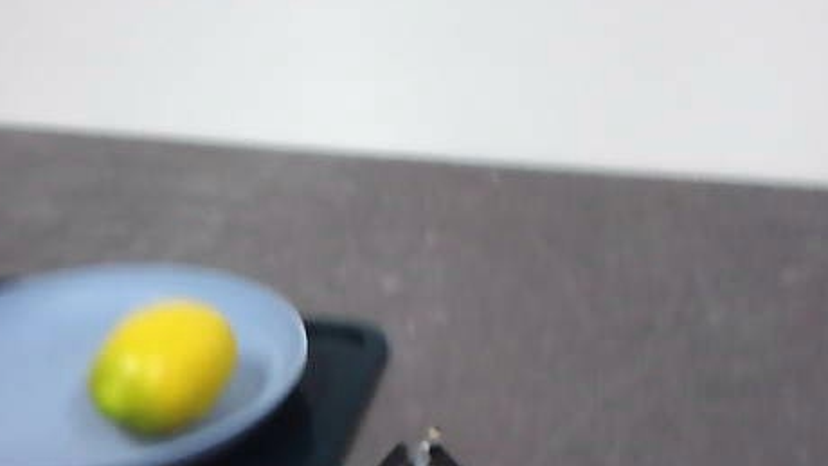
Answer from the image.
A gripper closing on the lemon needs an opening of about five centimetres.
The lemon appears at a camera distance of thirty-six centimetres.
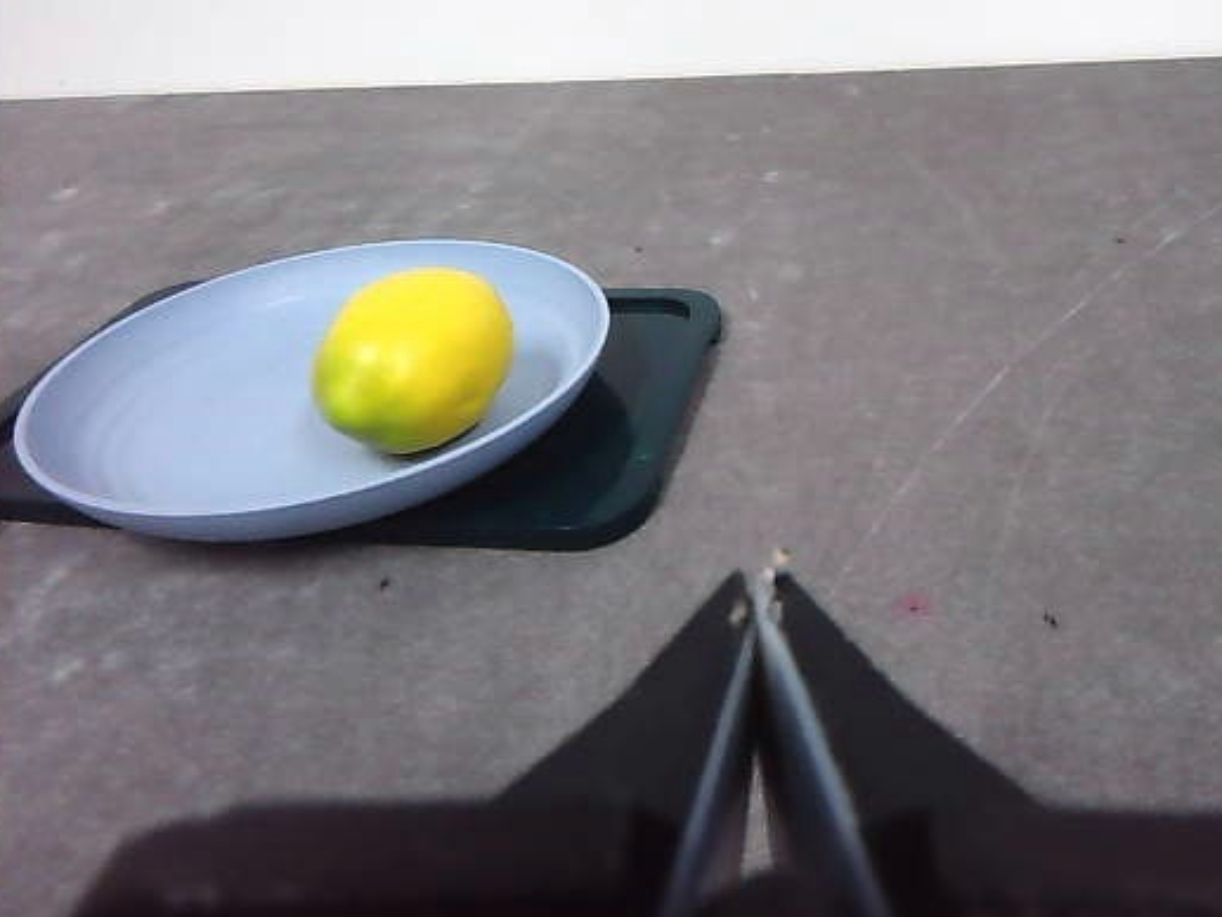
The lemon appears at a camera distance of thirty-four centimetres.
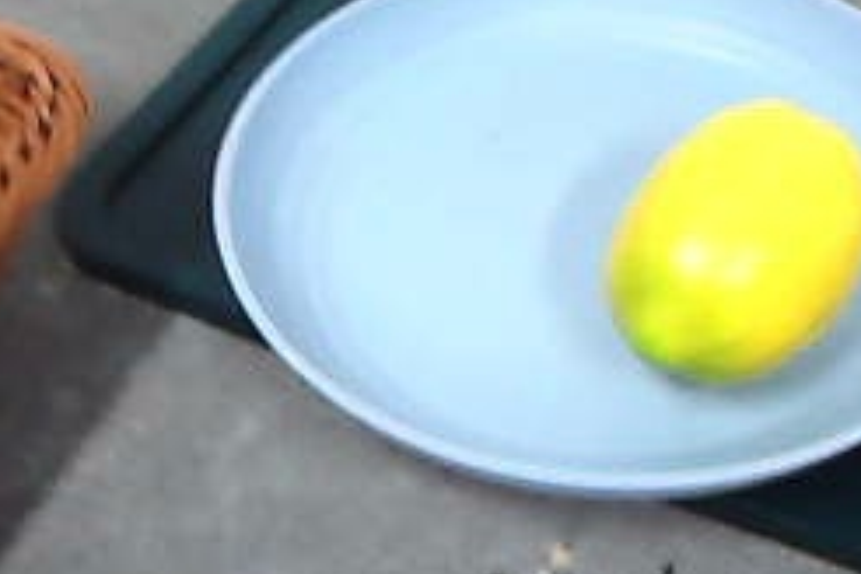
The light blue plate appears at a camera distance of forty-three centimetres.
